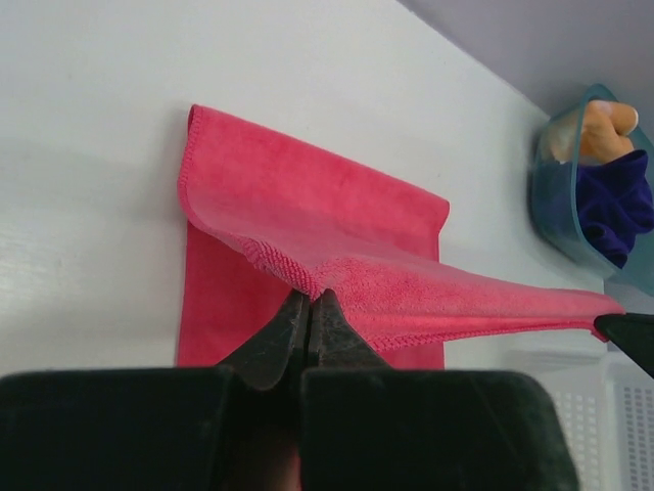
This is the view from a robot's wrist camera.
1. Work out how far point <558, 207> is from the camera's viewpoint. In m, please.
0.538 meters
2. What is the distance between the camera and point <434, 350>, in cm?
41.8 centimeters
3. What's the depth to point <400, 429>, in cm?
3.1 centimeters
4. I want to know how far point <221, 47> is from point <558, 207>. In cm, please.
46.4 centimeters
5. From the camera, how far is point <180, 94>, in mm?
301 millimeters
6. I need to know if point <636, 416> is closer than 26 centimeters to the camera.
no
